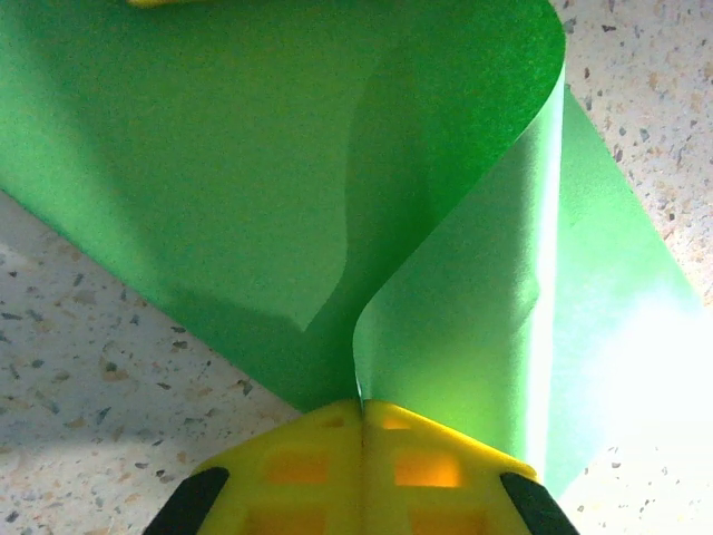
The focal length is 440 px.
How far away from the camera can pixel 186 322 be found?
0.275 ft

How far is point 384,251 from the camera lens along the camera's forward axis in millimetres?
92

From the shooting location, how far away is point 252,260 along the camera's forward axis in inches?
3.33

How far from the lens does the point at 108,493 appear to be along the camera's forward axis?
8.5cm

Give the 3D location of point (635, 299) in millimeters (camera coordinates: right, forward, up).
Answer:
(78, 120, -9)

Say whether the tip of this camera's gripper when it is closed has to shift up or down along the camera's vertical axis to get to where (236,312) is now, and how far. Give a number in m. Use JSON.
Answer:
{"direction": "up", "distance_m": 0.025}

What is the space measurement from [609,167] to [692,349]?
68 millimetres

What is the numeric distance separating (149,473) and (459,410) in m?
0.07

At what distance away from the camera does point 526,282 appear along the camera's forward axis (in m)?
0.10

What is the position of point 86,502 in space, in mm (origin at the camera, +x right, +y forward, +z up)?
(-53, 84, -46)

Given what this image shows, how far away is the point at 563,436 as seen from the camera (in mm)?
122

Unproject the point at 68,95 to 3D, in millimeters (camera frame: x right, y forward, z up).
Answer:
(-48, 71, 29)

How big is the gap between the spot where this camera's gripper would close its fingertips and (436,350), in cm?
2.3

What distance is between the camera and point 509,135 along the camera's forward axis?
0.09 metres

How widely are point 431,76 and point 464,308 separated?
49mm

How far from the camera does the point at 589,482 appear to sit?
0.423 feet

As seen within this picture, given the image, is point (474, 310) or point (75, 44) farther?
point (474, 310)

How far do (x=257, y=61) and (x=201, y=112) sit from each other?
0.01 metres

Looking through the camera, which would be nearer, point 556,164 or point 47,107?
point 47,107

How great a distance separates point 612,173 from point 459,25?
0.06 metres

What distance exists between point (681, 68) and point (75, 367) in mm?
159

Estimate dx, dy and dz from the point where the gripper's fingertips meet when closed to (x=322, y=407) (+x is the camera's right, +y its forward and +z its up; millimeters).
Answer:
(-8, -7, 6)

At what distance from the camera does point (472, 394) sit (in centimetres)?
9.9

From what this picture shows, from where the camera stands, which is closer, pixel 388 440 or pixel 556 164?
pixel 388 440

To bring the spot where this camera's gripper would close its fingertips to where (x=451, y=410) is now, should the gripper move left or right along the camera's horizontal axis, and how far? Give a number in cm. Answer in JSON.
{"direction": "right", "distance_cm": 2.0}
